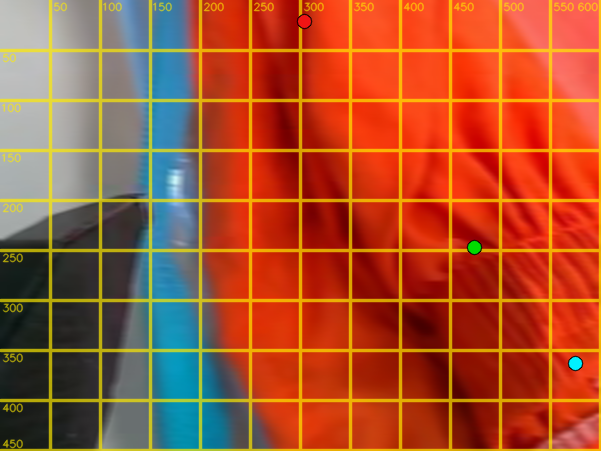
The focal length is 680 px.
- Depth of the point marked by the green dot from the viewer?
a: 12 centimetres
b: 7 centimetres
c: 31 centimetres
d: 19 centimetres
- a: 12 centimetres
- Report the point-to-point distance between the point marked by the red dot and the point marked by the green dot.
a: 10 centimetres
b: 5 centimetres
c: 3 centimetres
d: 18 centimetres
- b: 5 centimetres
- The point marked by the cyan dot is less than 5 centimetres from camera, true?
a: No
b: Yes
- a: No
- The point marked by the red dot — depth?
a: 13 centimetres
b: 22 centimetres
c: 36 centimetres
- a: 13 centimetres
